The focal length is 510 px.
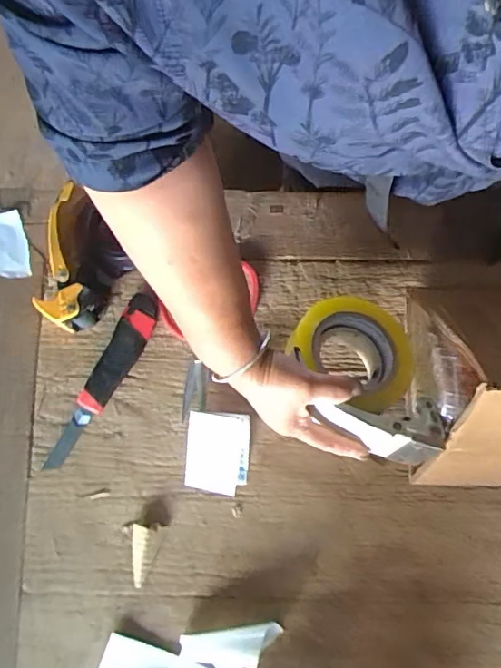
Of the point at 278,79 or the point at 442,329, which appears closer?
the point at 278,79

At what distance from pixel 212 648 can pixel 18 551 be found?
0.218 m

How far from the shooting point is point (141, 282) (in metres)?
0.594

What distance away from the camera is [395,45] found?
0.187m

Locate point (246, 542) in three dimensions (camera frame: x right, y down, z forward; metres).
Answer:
(-0.004, 0.219, 0.536)

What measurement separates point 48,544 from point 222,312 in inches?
12.57

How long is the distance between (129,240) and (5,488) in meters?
0.317

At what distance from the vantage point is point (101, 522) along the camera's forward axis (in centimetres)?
53.3

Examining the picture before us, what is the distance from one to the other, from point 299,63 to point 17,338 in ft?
1.492

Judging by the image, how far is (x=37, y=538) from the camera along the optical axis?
0.525 m

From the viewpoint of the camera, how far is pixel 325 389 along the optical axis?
17.20 inches

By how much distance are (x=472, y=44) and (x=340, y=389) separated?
0.294 metres

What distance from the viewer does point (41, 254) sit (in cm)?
58.8

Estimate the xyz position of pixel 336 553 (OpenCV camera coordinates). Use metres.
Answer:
(0.091, 0.232, 0.539)

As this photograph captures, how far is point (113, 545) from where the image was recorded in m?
0.526

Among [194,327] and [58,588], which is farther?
[58,588]

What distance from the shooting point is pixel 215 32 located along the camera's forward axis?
209mm

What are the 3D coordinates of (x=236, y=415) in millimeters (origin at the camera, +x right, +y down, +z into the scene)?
(-15, 88, 553)

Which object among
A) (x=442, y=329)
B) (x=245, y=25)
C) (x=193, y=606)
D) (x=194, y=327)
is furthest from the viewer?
(x=193, y=606)

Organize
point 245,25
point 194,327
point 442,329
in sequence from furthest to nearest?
point 442,329 > point 194,327 > point 245,25

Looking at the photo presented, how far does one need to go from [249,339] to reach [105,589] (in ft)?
1.008

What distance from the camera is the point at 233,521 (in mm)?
539

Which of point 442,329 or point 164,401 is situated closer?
point 442,329
